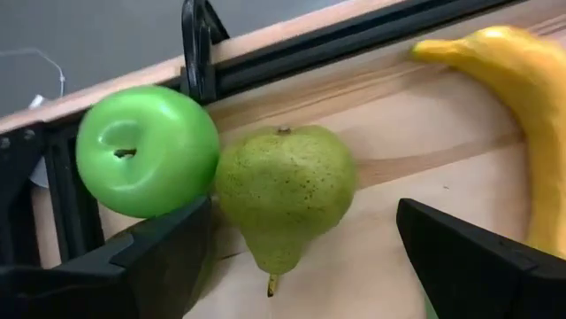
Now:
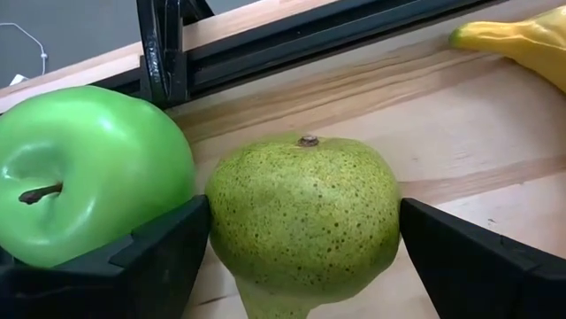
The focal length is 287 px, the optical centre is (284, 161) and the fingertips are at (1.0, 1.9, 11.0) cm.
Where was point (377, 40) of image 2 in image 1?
[353, 55]
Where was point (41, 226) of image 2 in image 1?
[123, 177]
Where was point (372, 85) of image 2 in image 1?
[352, 88]
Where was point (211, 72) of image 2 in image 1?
[232, 79]
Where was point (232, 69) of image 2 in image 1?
[247, 77]
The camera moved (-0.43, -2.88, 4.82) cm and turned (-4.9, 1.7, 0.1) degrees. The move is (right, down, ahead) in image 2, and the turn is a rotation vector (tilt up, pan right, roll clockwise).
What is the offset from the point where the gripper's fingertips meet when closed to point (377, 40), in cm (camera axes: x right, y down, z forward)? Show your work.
Match in image 1: (353, 55)
Lens distortion: small
With the camera's turn undone = (353, 55) rotated by (4.9, -1.7, -0.1) degrees = (346, 27)
Parallax in x = 346 − 377 = -31 px
Pixels from centre = 346 − 284 = 62 px
Depth = (focal length × move right − pixels from centre × move ahead) ÷ parallax = (287 × (-0.43) − 62 × 4.82) ÷ (-31) = (-123.41 − 298.84) ÷ (-31) = -422.25 ÷ (-31) = 13.6 cm
Right of the camera = (x − centre x) × depth ÷ focal length = (377 − 284) × 13.6 ÷ 287 = 4.4 cm
Down from the camera = (y − centre y) × depth ÷ focal length = (40 − 161) × 13.6 ÷ 287 = -5.7 cm
From the fingertips = (right, down, depth) − fingertips = (4.4, -5.7, 13.6) − (1.0, 1.9, 11.0) = (3.4, -7.6, 2.6) cm
Is that point where the fingertips would close? no
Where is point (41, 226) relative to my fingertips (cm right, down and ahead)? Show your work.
Match in image 1: (123, 177)
Lens distortion: small
With the camera's turn undone = (123, 177) rotated by (4.9, -1.7, -0.1) degrees = (112, 153)
Parallax in y = 153 − 226 = -73 px
Pixels from centre = 153 − 161 = -8 px
Depth = (focal length × move down − pixels from centre × move ahead) ÷ parallax = (287 × (-2.88) − (-8) × 4.82) ÷ (-73) = (-826.56 − (-38.56)) ÷ (-73) = -788 ÷ (-73) = 10.8 cm
Right of the camera ≈ -9.3 cm
Down from the camera ≈ 2.5 cm
From the fingertips = (right, down, depth) − fingertips = (-9.3, 2.5, 10.8) − (1.0, 1.9, 11.0) = (-10.3, 0.6, -0.2) cm
Is that point where the fingertips would close? no
